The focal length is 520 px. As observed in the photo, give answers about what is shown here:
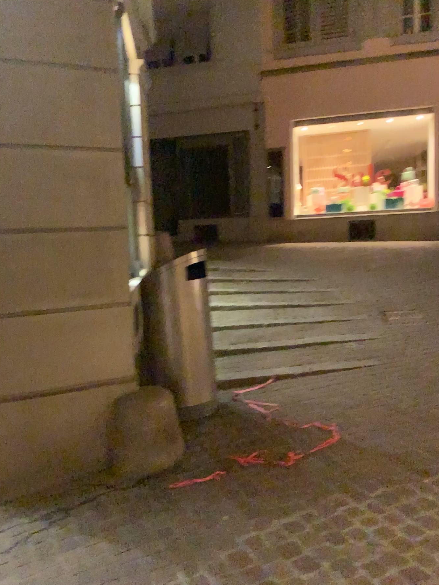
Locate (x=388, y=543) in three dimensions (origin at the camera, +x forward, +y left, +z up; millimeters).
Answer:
(2285, -727, -1085)

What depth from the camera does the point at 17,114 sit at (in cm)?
290

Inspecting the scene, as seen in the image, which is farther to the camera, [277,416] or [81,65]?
[277,416]

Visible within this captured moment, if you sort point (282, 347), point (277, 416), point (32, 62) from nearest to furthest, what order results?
point (32, 62), point (277, 416), point (282, 347)

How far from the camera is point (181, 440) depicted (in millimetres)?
3383

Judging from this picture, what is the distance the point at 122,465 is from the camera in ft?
10.4

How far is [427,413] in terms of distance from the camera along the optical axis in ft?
11.2

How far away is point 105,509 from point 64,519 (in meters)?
0.22

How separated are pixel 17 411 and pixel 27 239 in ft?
3.26

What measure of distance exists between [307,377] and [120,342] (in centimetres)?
169

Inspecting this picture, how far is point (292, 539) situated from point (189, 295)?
1.70 m

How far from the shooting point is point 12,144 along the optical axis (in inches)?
114

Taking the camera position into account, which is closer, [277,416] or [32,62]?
[32,62]

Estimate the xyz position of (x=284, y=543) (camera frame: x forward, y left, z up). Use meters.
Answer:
(2.34, -0.29, -1.11)

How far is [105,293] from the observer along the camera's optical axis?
3204mm

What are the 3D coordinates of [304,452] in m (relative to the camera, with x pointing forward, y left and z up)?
(3.12, -0.50, -0.95)

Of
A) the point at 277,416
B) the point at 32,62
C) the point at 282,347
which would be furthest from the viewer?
the point at 282,347

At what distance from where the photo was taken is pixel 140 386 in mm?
3407

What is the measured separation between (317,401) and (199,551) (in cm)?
168

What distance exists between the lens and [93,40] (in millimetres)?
3034

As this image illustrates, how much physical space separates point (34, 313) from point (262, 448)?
62.5 inches

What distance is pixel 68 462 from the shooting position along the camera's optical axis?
10.4 ft
